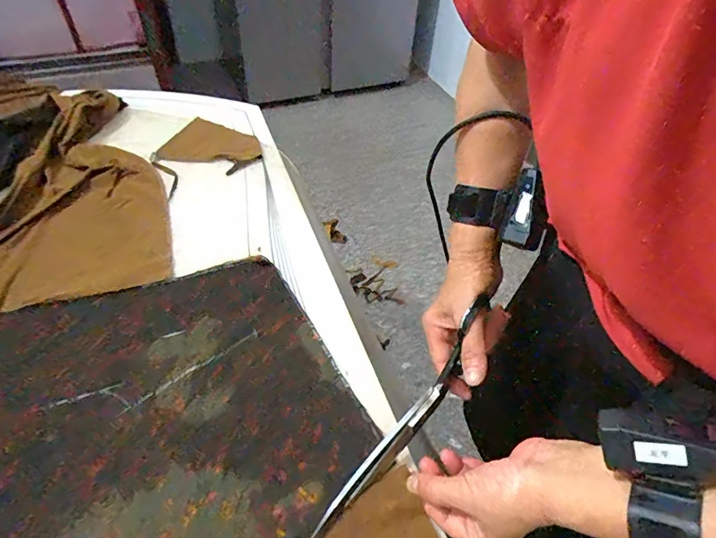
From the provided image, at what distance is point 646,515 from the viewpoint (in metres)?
0.258

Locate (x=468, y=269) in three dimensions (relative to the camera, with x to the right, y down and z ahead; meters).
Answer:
(0.106, 0.000, 0.422)

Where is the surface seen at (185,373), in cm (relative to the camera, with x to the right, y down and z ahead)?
(-18.1, 11.0, 46.2)

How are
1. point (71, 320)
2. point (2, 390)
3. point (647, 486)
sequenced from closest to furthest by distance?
1. point (647, 486)
2. point (2, 390)
3. point (71, 320)

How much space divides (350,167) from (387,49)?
0.402 metres

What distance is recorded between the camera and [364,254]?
1.500 meters

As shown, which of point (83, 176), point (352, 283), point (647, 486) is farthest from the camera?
point (352, 283)

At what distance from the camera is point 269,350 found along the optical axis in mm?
489

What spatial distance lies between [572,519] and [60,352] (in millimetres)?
493

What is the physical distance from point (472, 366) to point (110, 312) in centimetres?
39.7

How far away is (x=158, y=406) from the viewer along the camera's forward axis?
1.436ft

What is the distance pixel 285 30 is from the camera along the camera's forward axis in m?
1.325

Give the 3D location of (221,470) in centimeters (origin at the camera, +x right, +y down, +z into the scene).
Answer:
(-12.5, 18.5, 40.4)

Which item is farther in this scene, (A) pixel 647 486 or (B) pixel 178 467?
(B) pixel 178 467

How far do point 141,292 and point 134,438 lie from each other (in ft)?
0.571

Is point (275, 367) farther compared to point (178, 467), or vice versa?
point (275, 367)

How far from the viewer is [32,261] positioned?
525mm

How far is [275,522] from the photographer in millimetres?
375

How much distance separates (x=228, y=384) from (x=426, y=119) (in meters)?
1.484

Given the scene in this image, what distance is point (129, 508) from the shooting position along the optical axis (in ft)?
1.240

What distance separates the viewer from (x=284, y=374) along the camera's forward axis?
470 millimetres

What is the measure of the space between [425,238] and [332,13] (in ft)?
2.482

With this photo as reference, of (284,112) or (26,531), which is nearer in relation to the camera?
(26,531)
